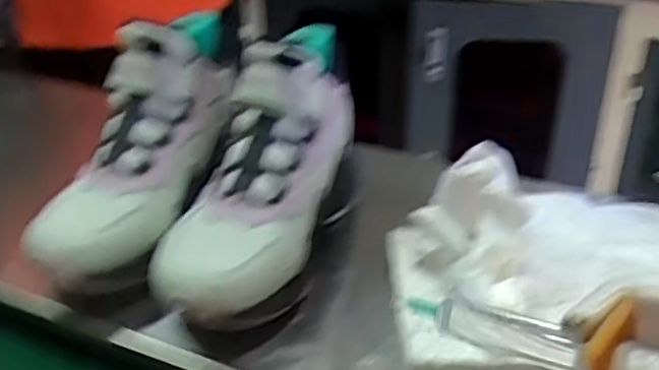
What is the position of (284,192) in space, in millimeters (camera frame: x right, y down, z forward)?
(-27, 5, 416)

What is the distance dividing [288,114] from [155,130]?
9.1 centimetres

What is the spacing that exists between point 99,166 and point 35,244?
0.070m

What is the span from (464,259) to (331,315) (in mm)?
88

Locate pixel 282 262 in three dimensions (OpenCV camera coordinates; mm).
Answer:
(-27, 44, 392)

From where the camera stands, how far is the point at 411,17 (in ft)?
4.998

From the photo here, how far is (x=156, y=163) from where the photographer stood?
0.448 metres

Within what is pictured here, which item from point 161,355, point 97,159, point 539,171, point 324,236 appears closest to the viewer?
point 161,355

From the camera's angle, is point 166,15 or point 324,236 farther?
point 166,15

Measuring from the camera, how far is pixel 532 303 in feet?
1.296

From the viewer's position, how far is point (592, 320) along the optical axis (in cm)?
23.2

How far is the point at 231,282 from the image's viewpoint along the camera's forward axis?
0.382 meters

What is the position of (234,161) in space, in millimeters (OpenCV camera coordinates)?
(-60, -15, 436)

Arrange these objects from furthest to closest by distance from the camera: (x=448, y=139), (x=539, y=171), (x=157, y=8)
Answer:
(x=539, y=171)
(x=448, y=139)
(x=157, y=8)

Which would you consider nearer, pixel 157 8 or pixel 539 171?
pixel 157 8

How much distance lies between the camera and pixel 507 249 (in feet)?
1.345

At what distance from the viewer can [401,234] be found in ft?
1.497

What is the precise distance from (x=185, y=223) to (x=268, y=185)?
56 millimetres

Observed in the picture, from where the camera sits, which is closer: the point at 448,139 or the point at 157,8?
the point at 157,8

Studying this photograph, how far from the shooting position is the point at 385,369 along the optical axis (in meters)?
0.382

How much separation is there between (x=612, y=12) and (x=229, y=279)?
1232mm

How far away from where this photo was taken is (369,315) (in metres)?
0.415

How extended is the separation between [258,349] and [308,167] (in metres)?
0.115
